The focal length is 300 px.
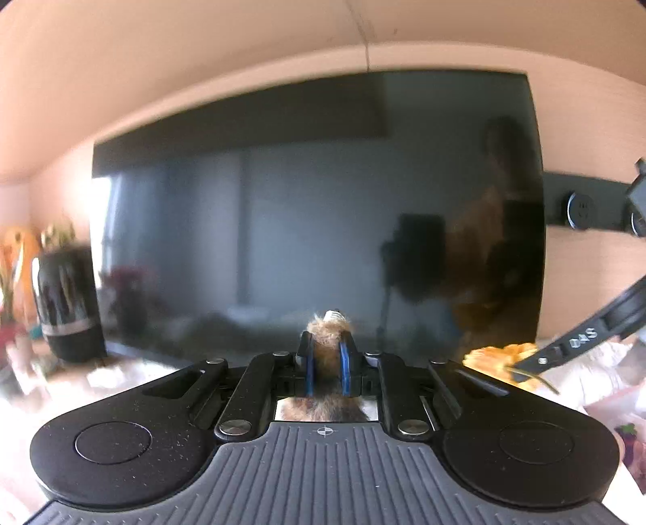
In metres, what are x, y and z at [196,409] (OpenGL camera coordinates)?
(-0.033, -0.037, -0.067)

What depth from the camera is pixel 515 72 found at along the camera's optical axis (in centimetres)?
25.7

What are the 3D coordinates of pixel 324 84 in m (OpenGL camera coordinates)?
(0.002, 0.242, -0.340)

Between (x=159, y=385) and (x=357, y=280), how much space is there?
0.983ft

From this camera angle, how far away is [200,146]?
1.293 feet

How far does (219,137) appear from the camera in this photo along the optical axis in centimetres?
38.5

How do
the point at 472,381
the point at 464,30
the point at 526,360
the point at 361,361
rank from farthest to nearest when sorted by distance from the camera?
the point at 464,30 > the point at 526,360 > the point at 361,361 > the point at 472,381

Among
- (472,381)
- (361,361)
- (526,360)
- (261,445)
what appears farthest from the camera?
(526,360)

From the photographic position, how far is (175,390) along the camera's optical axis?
0.07m

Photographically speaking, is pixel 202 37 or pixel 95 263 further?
pixel 95 263

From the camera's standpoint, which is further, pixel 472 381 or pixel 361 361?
pixel 361 361

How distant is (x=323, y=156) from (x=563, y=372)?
49.2cm

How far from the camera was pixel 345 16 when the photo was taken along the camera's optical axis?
0.973 feet

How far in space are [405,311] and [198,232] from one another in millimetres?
305

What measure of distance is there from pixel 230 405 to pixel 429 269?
305 millimetres

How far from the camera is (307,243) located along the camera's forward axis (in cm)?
36.9

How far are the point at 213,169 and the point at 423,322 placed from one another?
348 mm

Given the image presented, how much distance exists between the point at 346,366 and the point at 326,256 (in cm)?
26.8

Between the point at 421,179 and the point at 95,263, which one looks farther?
the point at 95,263

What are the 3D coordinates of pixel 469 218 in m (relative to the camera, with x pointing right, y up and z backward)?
(0.168, 0.058, -0.313)

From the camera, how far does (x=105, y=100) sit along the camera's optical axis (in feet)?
1.41

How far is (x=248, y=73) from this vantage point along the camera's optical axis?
0.44m

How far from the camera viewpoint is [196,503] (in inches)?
1.48
